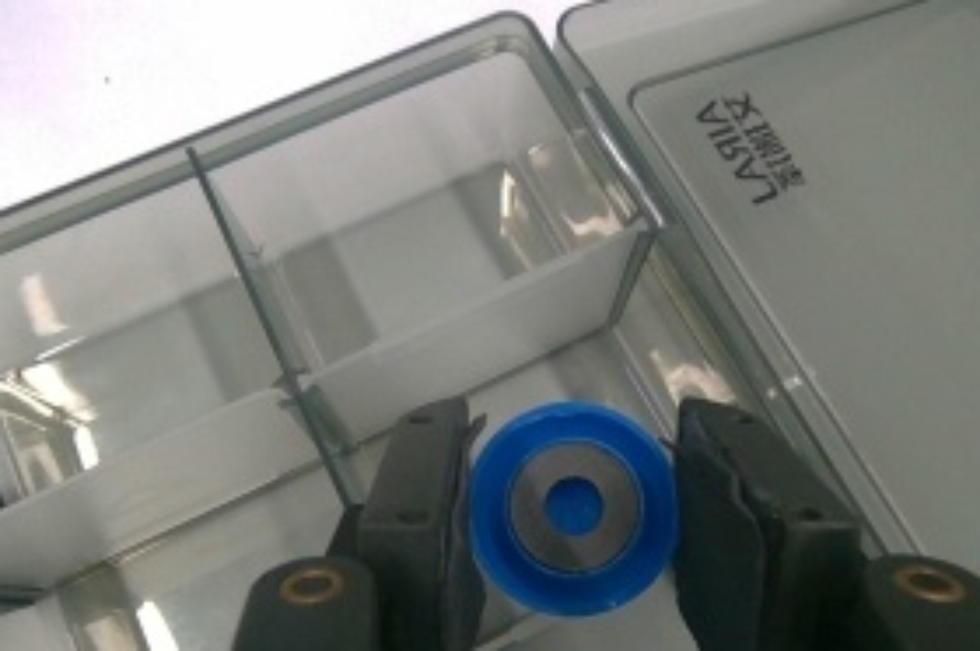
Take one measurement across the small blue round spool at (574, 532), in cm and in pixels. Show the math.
True span ≈ 2.6 cm
Edges: (574, 404), (574, 614)
Span in the image = 614 - 404 = 210 px
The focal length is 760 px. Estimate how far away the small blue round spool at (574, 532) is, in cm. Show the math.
Depth = focal length × true span / span in the image = 760 × 2.6 / 210 = 9.4 cm
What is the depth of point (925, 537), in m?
0.148
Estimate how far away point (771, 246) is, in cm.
15.7
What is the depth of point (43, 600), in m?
0.147
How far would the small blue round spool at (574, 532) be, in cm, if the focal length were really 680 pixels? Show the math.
Depth = focal length × true span / span in the image = 680 × 2.6 / 210 = 8.4 cm
